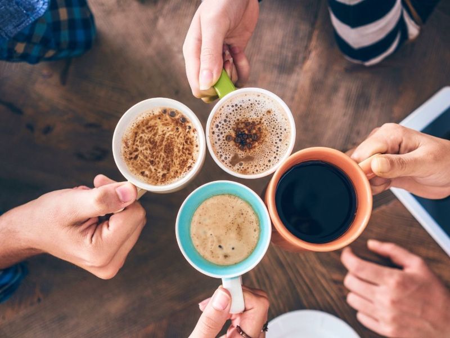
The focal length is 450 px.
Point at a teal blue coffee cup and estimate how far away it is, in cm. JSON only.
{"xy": [208, 266], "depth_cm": 40.5}
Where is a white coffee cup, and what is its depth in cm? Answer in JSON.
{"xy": [226, 95], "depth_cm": 40.3}
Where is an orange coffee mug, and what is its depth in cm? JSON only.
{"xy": [357, 182], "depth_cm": 38.7}
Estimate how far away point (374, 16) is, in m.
0.479
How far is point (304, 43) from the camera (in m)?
0.513
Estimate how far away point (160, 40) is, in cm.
51.6
